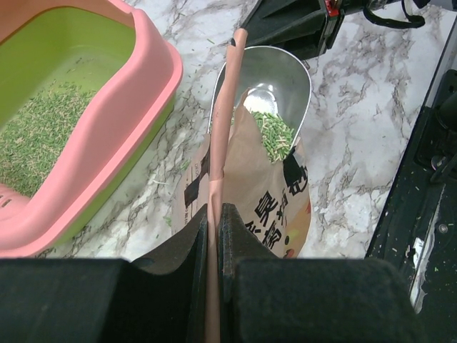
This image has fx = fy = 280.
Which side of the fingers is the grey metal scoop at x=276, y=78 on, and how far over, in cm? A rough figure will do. 5 cm to the right, roughly.
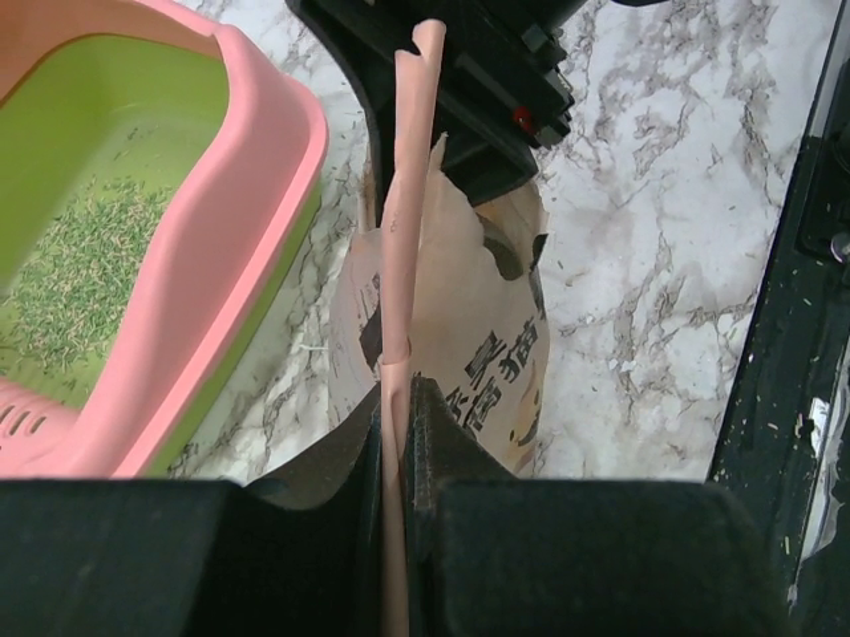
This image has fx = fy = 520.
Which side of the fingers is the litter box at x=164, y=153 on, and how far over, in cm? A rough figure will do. 24 cm to the left, roughly.
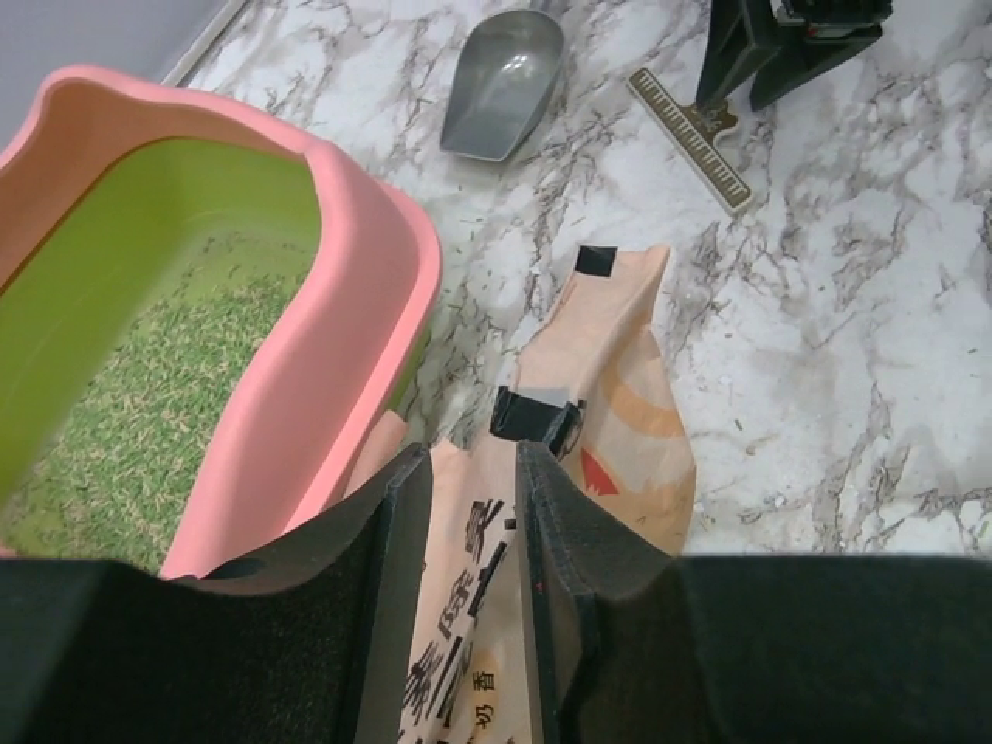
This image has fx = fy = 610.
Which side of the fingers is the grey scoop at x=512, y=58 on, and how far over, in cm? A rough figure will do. 2 cm to the right, roughly.
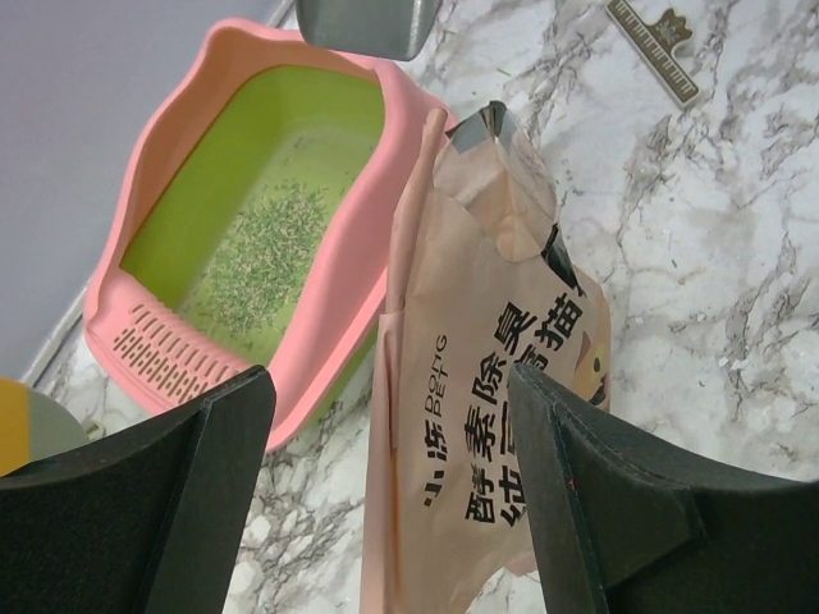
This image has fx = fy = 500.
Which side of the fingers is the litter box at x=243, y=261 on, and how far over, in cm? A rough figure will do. 18 cm to the left, roughly.
